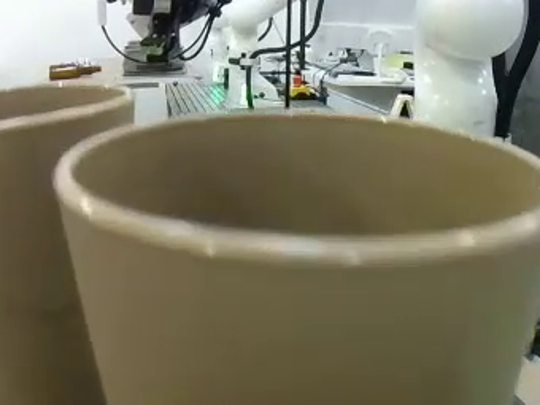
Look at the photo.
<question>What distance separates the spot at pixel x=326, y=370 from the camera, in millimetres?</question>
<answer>64 millimetres.</answer>
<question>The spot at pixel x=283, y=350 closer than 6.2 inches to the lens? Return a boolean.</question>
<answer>True</answer>
